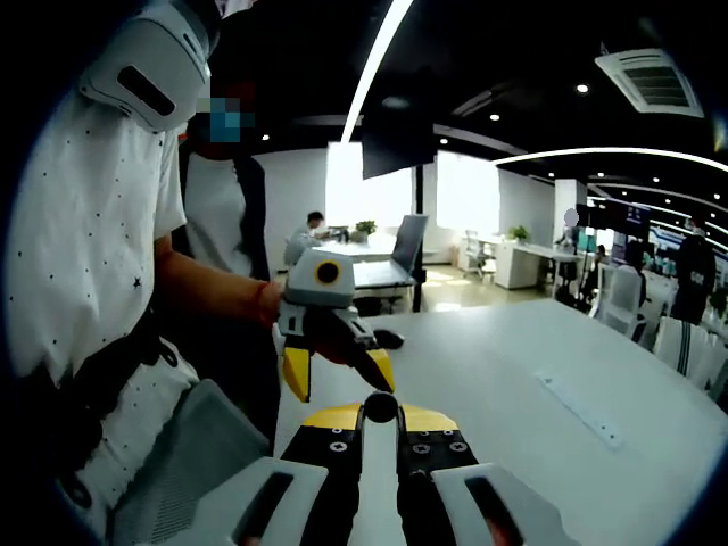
(1) Distance of the dark stopper @ column 379, row 407 from the lens? Answer in mm.
Solution: The dark stopper @ column 379, row 407 sits about 117 millimetres away.
(2) Check whether the distance from the camera to point column 482, row 329 is below 340 millimetres. Answer yes or no.
Solution: no
(3) From the camera, how far is point column 205, row 294? Answer in mm.
Solution: Roughly 315 millimetres from the viewpoint.
(4) Say the depth of point column 501, row 238. Answer in mm.
Solution: Point column 501, row 238 sits about 4259 millimetres away.
(5) distance from camera to point column 262, row 308? Answer in mm.
Solution: Point column 262, row 308 sits about 329 millimetres away.
